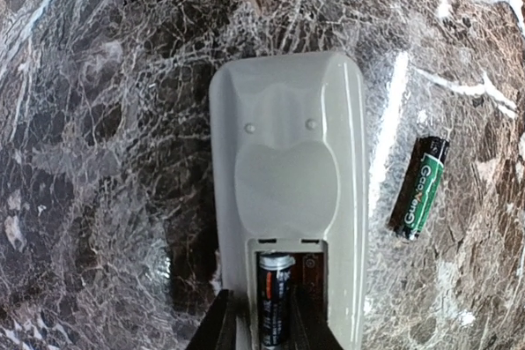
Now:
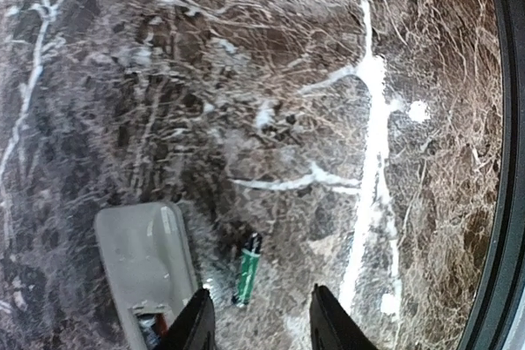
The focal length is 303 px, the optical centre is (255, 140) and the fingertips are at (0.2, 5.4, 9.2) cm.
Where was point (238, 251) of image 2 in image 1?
[413, 162]
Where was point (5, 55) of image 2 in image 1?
out of view
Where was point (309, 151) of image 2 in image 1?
[482, 59]
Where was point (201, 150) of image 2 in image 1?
[382, 23]
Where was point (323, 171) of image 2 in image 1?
[492, 85]
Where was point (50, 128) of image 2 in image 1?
out of view
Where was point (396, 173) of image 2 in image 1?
out of view
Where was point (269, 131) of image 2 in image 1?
[449, 26]
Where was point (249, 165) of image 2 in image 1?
[432, 56]
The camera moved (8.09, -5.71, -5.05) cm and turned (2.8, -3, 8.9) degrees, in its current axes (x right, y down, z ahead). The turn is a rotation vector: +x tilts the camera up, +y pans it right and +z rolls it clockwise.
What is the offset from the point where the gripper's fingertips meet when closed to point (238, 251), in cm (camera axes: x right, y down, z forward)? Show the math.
Same point in image 1: (413, 162)
Lens distortion: significant, but it mostly cancels in the depth
Corrected for the turn = (413, 162) rotated by (-2.8, 3, -8.9) degrees = (437, 151)
Parallax in x = 437 - 238 = 199 px
Pixels from centre = 437 - 255 = 182 px
Depth = (focal length * move right - pixels from centre * move ahead) / parallax = (303 * 8.09 - 182 * (-5.05)) / 199 = (2451.27 - (-919.1)) / 199 = 3370.37 / 199 = 16.9 cm
Right of the camera ≈ -1.0 cm
Down from the camera ≈ 6.5 cm
Offset = (right, down, depth) - fingertips = (-1.0, 6.5, 16.9) - (0.2, 5.4, 9.2) = (-1.2, 1.1, 7.7) cm
Between the fingers? no
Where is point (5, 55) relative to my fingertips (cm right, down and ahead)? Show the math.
Same point in image 1: out of view, so can't triangulate
Depth by eye ≈ 16.8 cm
Right of the camera ≈ -18.9 cm
Down from the camera ≈ -6.4 cm
Offset = (right, down, depth) - fingertips = (-18.9, -6.4, 16.8) - (0.2, 5.4, 9.2) = (-19.1, -11.8, 7.6) cm
Between the fingers? no
